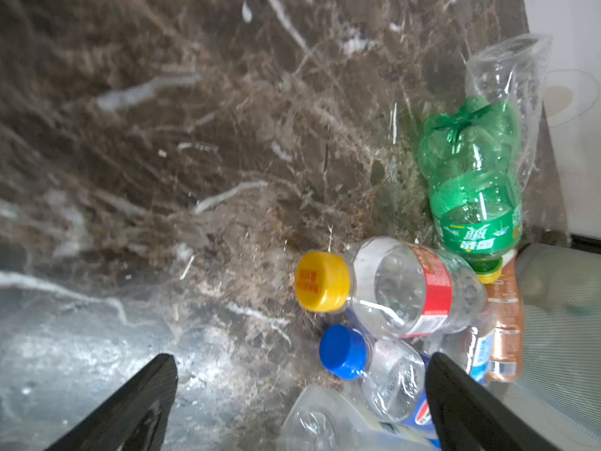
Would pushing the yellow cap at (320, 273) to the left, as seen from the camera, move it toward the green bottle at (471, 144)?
no
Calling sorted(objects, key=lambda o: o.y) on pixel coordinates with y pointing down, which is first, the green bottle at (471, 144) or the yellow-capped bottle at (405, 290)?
the green bottle
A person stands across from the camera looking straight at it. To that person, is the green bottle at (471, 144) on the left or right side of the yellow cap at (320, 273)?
left
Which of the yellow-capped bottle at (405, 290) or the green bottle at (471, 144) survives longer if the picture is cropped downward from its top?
the yellow-capped bottle
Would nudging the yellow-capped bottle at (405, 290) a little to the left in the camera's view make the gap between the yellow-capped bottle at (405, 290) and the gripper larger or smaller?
smaller
